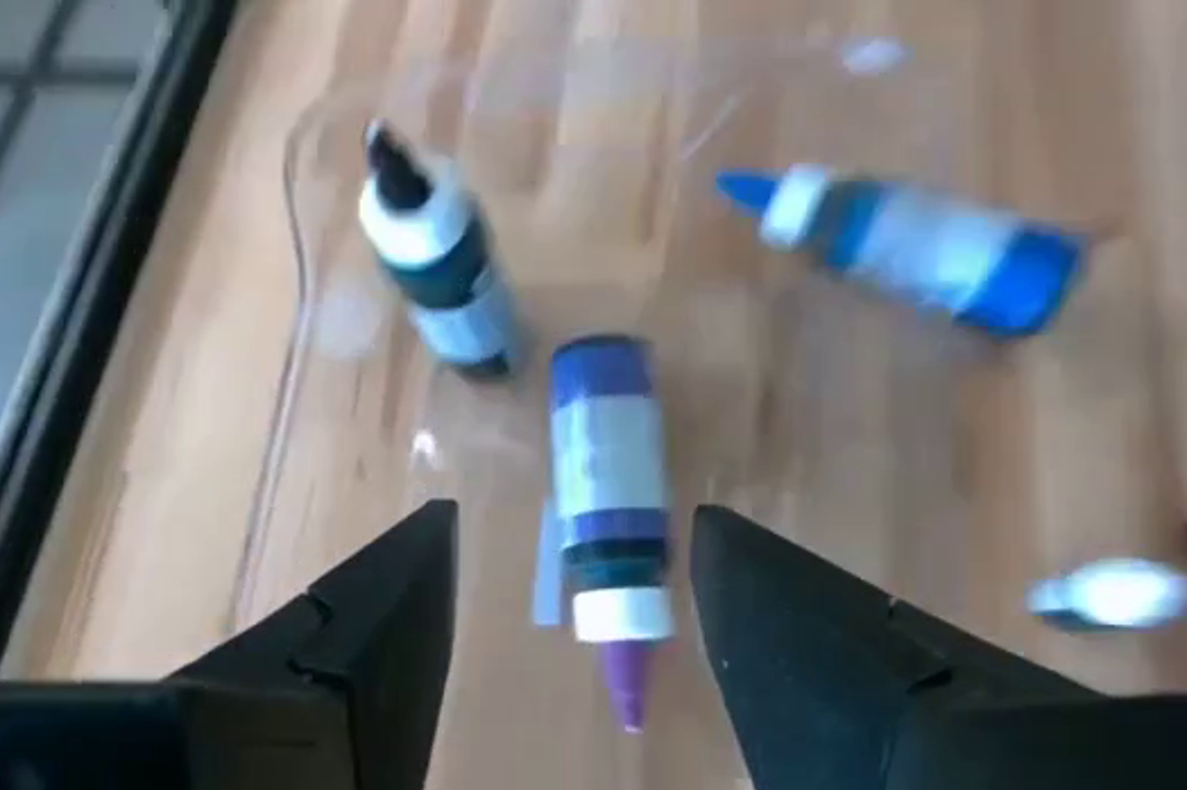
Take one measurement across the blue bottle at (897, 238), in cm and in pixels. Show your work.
True span: about 12.5 cm
Endpoints: (718, 179), (1066, 295)
Apparent span = sqrt((1066 - 718)^2 + (295 - 179)^2) = 367 px
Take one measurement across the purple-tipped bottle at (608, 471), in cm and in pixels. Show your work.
True span: about 12.3 cm
Endpoints: (602, 335), (621, 722)
Apparent span = sqrt((621 - 602)^2 + (722 - 335)^2) = 387 px
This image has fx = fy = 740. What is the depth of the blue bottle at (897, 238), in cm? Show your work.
Depth = focal length * true span / apparent span = 740 * 12.5 / 367 = 25.2 cm
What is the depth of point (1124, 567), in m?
0.191
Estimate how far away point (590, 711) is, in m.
0.237
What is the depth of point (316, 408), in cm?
29.7
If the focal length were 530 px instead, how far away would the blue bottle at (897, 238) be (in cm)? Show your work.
Depth = focal length * true span / apparent span = 530 * 12.5 / 367 = 18.1 cm
